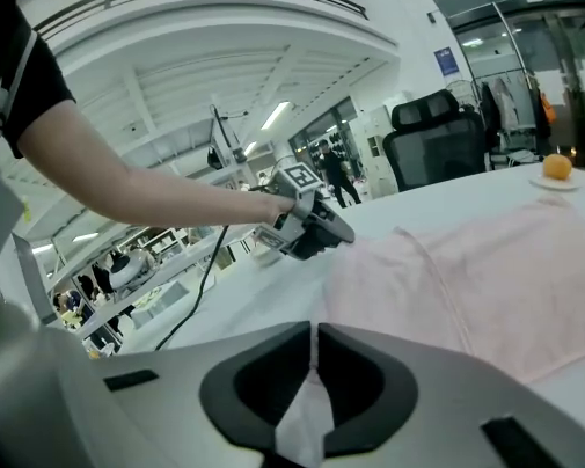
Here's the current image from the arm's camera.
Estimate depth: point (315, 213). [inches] ~12.6 inches.
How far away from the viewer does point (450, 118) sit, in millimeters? ~567 millimeters.
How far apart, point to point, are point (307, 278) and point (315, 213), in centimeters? ~14.0 centimeters.
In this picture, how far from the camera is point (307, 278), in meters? ~0.363 meters.
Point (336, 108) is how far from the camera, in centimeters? ~417.7 centimeters.
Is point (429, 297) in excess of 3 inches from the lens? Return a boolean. True
